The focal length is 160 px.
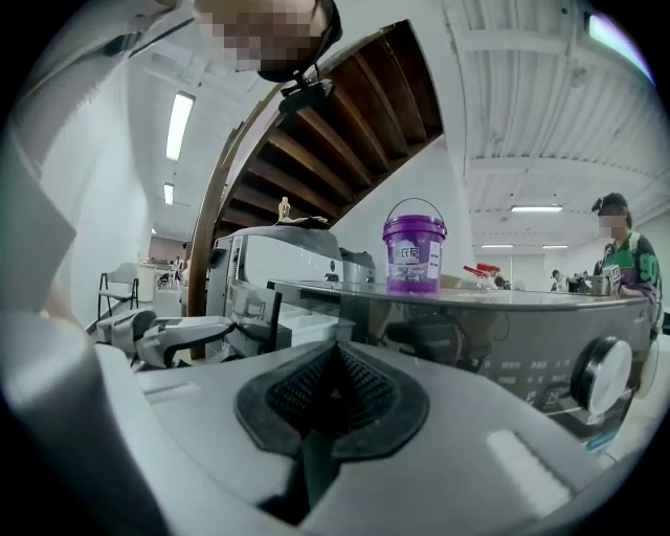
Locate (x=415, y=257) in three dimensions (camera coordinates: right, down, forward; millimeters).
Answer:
(171, -14, 331)

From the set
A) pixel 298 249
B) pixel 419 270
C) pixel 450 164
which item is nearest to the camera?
pixel 419 270

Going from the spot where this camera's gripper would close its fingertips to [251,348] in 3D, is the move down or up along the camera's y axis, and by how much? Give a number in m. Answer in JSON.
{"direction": "down", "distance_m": 0.029}

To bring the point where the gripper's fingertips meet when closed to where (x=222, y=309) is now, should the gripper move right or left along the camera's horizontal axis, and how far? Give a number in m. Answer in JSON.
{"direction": "left", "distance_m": 0.504}

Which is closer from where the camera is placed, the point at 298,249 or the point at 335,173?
the point at 298,249

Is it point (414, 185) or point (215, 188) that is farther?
point (414, 185)

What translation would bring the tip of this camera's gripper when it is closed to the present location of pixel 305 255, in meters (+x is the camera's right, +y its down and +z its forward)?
(-0.117, -0.081, 0.475)

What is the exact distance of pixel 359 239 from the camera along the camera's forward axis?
176.9cm

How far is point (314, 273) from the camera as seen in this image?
614 millimetres

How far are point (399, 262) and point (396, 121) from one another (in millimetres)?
1550

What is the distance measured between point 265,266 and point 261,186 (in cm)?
112.3

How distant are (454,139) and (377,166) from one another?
0.918m

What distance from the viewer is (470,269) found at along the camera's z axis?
59.7 cm

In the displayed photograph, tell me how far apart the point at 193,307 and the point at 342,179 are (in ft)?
6.269

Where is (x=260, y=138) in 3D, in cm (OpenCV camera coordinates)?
(-53.4, -85.3, 85.1)

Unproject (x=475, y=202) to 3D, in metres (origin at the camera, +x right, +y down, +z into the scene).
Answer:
(2.845, -1.258, 2.544)

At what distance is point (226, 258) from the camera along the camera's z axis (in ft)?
2.092

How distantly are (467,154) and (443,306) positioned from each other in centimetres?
227.2

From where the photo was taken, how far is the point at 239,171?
0.989 metres

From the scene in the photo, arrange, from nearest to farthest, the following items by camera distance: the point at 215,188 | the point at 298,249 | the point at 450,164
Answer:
the point at 298,249 < the point at 215,188 < the point at 450,164

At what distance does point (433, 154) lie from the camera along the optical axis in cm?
138.4

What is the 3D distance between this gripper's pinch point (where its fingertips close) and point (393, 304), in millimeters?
66

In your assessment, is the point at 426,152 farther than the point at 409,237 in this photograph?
Yes

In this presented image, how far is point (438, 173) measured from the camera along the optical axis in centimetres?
137.0

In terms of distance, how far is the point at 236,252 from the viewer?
2.005 feet

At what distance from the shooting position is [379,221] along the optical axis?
5.462 feet

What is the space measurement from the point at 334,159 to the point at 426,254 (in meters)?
1.365
